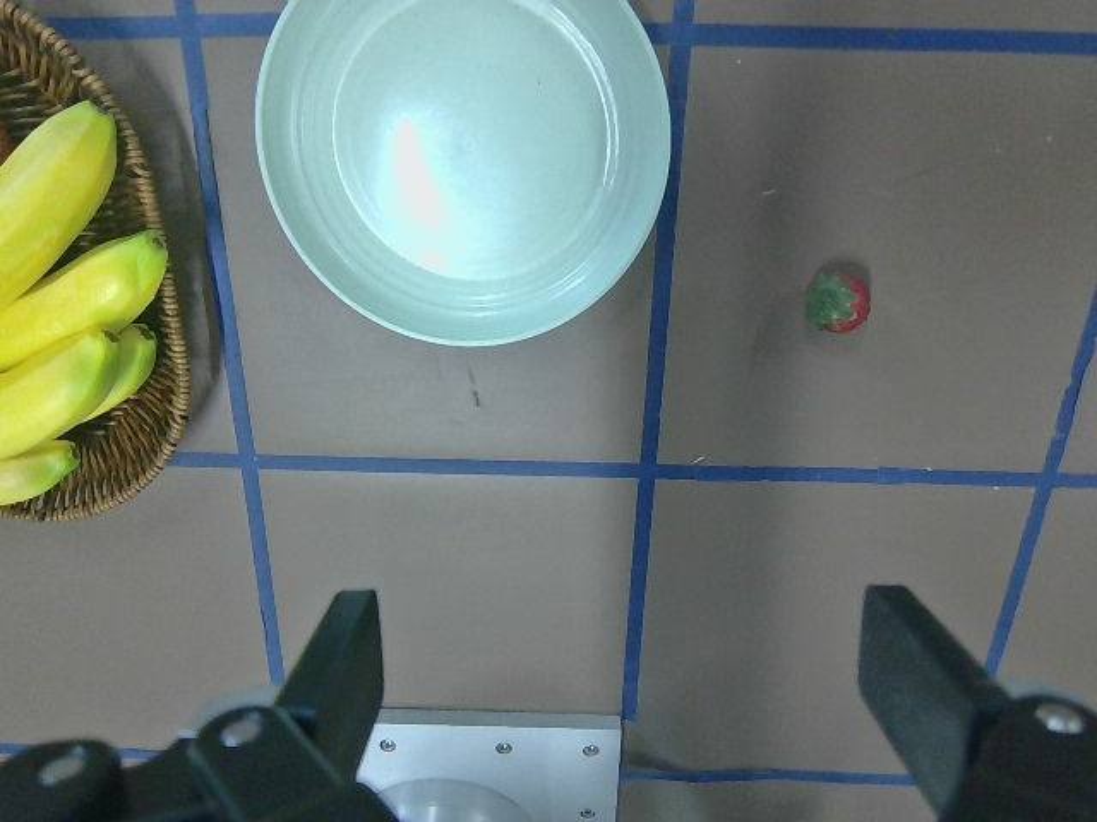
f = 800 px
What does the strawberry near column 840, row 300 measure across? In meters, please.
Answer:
About 0.031 m, judging by the image.
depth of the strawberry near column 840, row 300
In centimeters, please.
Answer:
Around 40.6 cm.
